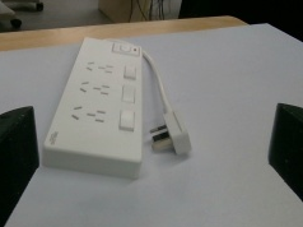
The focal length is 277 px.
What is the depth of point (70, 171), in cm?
24.5
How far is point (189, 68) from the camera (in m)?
0.429
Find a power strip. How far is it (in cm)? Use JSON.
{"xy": [101, 107], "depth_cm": 28.1}
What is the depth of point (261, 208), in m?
0.247
